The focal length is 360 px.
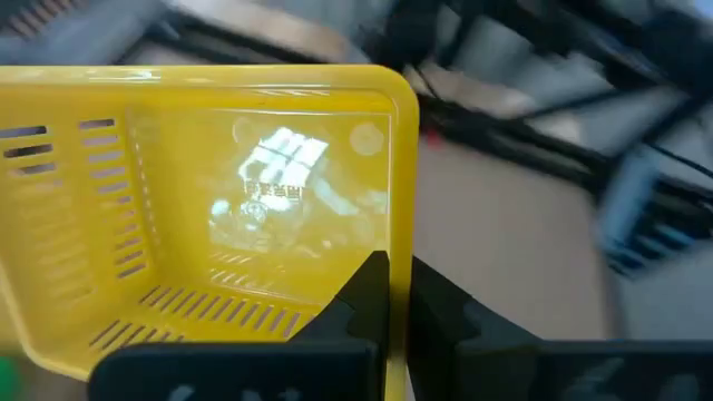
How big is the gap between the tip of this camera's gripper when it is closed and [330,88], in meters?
0.056

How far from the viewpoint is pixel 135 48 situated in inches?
19.79

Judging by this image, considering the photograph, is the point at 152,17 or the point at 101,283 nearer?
the point at 101,283

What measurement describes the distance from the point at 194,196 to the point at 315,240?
7.1cm

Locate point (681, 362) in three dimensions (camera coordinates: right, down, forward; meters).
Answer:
(0.031, 0.016, 0.035)

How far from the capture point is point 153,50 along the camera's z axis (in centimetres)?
50.7

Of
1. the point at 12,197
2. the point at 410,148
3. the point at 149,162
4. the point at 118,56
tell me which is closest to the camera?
the point at 410,148

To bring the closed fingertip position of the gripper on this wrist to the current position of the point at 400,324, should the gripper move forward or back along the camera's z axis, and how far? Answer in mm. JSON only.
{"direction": "back", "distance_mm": 24}

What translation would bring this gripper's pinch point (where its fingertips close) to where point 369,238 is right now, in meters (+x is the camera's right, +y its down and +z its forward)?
(-0.006, -0.003, 0.053)

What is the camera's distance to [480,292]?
429mm

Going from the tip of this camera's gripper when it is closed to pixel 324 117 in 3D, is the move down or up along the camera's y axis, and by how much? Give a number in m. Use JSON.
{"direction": "up", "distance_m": 0.056}

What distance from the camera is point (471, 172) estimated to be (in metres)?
0.523

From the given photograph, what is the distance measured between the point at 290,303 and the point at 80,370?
91 mm

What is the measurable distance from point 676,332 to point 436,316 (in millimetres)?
579

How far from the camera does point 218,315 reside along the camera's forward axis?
0.588 ft

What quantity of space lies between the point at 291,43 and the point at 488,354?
0.608 meters

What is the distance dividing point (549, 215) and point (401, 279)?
50.5 centimetres

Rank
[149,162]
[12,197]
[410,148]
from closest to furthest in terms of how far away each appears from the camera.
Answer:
[410,148] → [12,197] → [149,162]

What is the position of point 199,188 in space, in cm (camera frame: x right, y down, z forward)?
(-8.3, -0.8, 18.6)

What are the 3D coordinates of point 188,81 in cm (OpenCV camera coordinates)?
(-4.5, -3.2, 9.5)

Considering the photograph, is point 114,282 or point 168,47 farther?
point 168,47

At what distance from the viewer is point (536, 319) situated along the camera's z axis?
1.402ft

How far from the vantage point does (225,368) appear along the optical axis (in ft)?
0.114

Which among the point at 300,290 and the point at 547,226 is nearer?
the point at 300,290

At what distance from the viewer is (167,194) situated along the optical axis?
19.3 centimetres

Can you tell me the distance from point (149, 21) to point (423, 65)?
41.0cm

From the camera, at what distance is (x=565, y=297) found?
0.451 m
